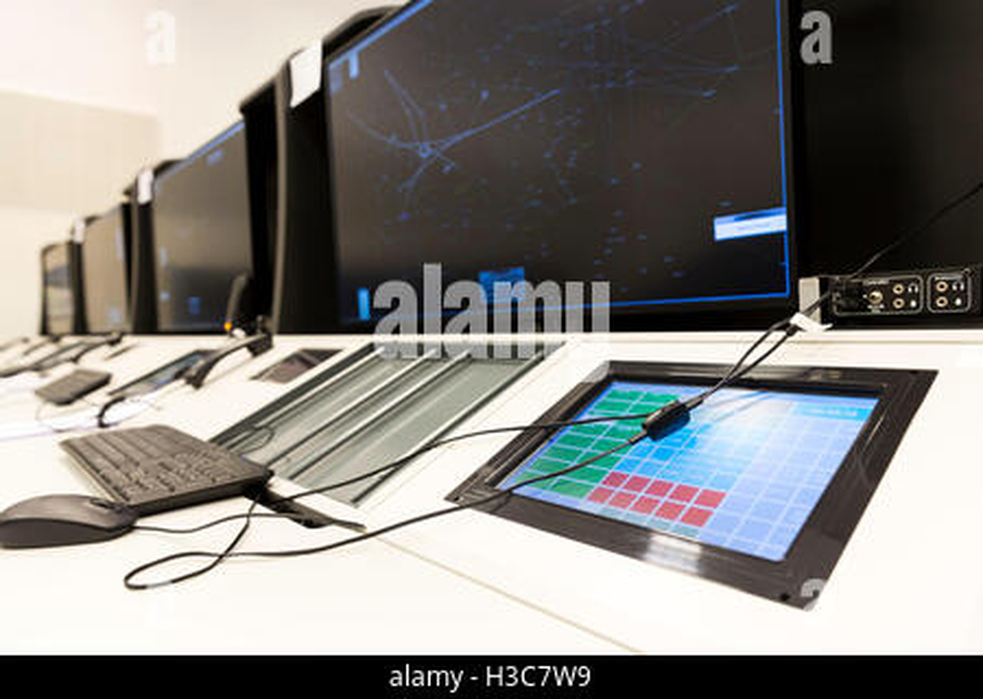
Estimate the camera's range to the black monitor bezel at (x=706, y=555). (in cm)
approx. 46.5 centimetres
What is the Euclidean distance between the black keyboard at (x=162, y=468) and the black monitor bezel at (x=706, y=555) (cm)?
approx. 57.5 centimetres
